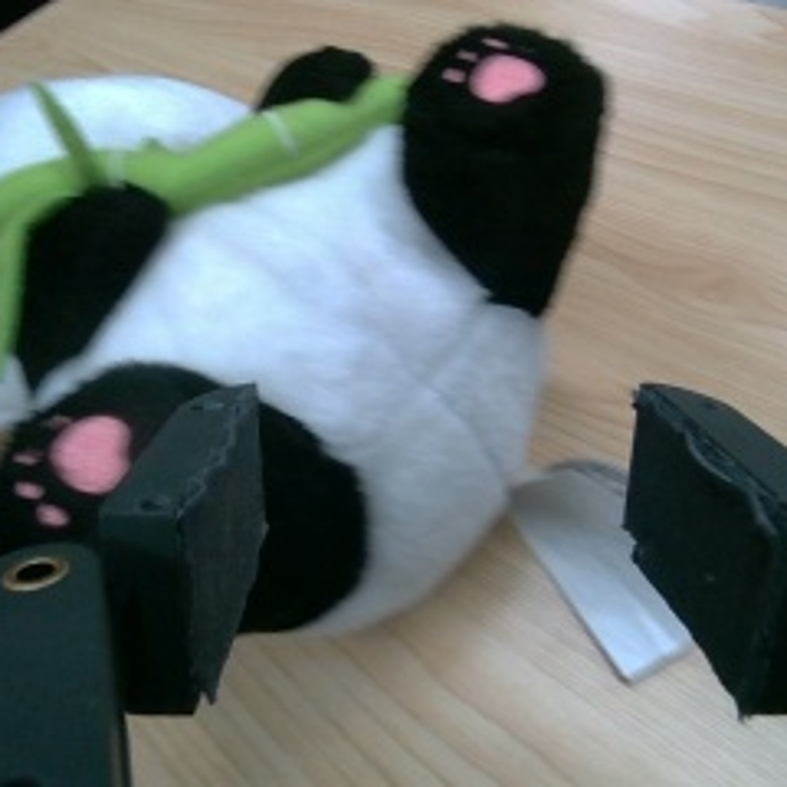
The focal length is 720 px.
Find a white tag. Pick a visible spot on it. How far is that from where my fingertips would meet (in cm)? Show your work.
Where the fingertips would meet: pixel (444, 434), depth ≈ 11.2 cm
White tag: pixel (572, 500), depth ≈ 22.3 cm
Ahead = object depth - fingertip depth = 22.3 - 11.2 = 11.1 cm
Right of the fingertips ≈ 4.9 cm
Down from the fingertips ≈ 2.7 cm
Distance = sqrt(ahead^2 + right^2 + down^2) = sqrt(11.1^2 + 4.9^2 + 2.7^2) = 12.4 cm
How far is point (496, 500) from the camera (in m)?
0.189
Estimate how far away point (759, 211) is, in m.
0.279
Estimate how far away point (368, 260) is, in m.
0.165
